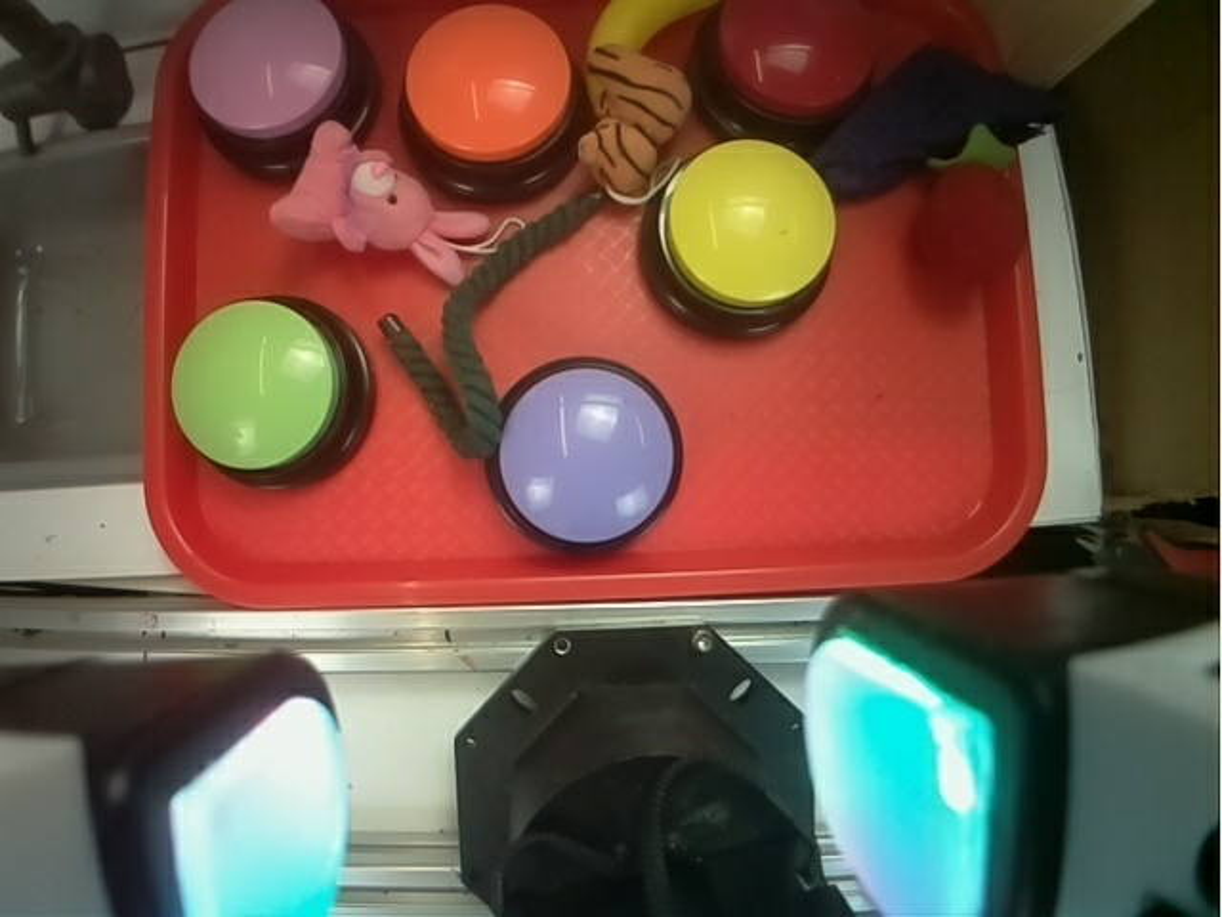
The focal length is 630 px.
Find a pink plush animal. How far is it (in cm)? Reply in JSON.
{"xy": [350, 199], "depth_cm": 26.8}
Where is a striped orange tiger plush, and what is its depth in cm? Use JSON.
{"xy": [642, 94], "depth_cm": 25.8}
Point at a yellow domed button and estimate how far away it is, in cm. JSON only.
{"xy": [749, 209], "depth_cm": 26.1}
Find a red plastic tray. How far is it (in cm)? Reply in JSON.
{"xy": [863, 444], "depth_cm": 28.9}
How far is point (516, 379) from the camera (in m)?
0.288
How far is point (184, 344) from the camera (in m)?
0.265
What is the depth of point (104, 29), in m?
0.294
